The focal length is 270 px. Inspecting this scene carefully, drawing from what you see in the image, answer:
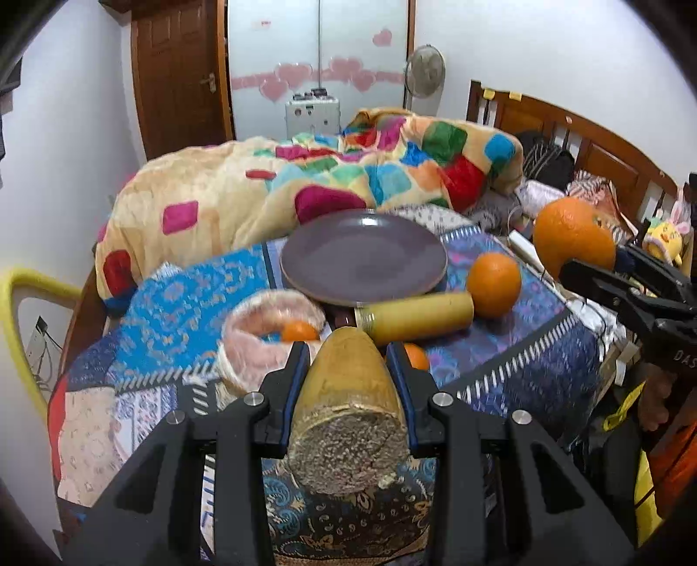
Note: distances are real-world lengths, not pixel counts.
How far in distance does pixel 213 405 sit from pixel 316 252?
209mm

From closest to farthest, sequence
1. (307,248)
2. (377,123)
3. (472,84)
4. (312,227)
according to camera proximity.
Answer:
(307,248) → (312,227) → (377,123) → (472,84)

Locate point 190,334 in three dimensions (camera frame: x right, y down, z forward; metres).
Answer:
(-0.166, 0.056, 0.242)

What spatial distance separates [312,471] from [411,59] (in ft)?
6.450

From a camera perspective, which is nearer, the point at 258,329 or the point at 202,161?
the point at 258,329

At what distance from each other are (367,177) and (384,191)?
55 millimetres

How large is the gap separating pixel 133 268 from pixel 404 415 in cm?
65.8

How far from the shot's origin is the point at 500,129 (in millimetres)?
1222

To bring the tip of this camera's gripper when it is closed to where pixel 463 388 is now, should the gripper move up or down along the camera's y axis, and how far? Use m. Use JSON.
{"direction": "down", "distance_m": 0.053}

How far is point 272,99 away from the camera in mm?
1595

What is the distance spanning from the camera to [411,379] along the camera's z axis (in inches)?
3.52

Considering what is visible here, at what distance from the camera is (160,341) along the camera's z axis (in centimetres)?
23.1

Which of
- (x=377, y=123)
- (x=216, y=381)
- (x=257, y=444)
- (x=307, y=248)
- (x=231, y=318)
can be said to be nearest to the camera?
(x=257, y=444)

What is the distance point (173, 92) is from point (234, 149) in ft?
6.093

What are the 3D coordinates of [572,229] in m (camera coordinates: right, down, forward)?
(0.123, -0.028, 0.107)

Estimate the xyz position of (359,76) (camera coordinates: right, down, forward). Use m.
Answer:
(0.081, -1.617, 1.668)

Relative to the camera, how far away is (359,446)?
67 millimetres

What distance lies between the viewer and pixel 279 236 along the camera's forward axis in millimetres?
508

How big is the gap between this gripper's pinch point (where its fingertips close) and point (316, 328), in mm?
116

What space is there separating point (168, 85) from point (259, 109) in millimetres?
1087

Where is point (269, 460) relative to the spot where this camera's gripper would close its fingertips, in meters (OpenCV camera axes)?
(-0.057, 0.093, 0.022)

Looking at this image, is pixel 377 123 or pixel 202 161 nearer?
pixel 202 161

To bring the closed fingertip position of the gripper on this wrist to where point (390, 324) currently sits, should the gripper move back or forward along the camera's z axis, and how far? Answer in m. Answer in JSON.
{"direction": "forward", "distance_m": 0.080}

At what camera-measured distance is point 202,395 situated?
0.191m

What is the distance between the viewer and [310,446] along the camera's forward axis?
6.5 cm

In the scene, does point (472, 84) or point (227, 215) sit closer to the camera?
point (227, 215)

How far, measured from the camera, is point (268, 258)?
0.339m
